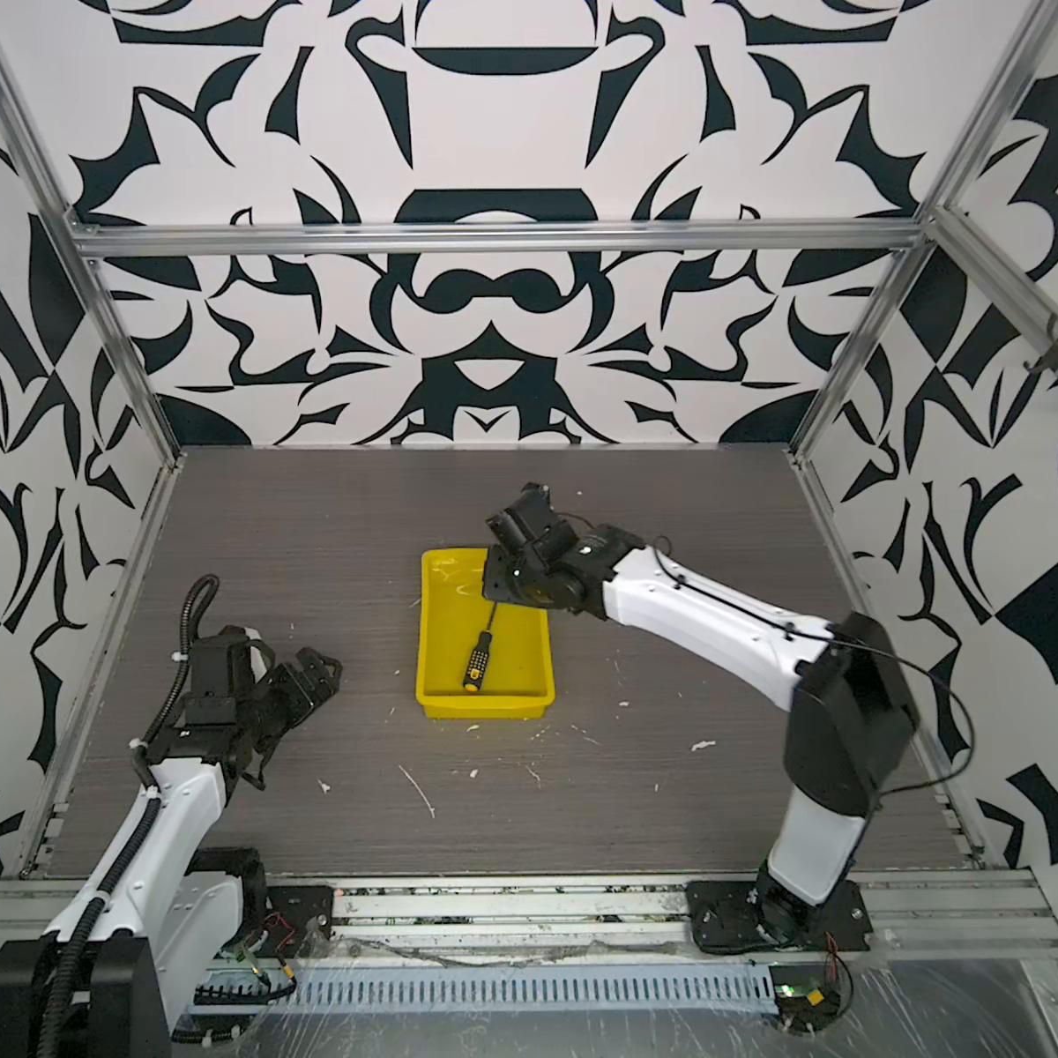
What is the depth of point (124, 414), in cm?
114.6
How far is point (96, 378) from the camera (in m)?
1.053
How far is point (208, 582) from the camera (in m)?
0.705
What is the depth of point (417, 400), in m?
1.200
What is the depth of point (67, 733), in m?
0.945
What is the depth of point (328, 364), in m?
1.144
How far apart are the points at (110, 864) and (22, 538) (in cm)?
55.5
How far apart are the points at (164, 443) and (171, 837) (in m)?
0.881
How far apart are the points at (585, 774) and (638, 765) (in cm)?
7.0
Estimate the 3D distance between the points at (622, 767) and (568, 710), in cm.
10.0
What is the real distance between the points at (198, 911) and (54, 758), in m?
0.475
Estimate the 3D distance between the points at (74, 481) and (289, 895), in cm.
65.5
